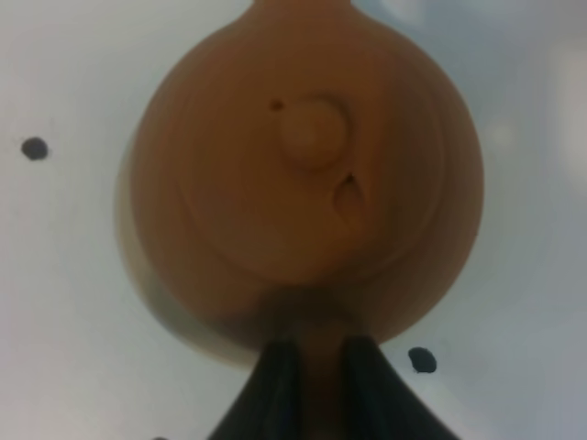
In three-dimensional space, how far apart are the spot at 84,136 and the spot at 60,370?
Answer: Just about 80 mm.
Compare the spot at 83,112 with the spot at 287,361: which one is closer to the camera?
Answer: Pretty sure it's the spot at 287,361.
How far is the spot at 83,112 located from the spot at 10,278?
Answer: Approximately 61 mm.
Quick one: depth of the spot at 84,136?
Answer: The camera is 189 mm from the spot at 84,136.
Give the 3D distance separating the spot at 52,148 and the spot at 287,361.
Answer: approx 127 mm
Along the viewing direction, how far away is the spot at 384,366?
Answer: 99 mm, roughly.
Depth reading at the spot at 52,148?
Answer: Around 189 mm.
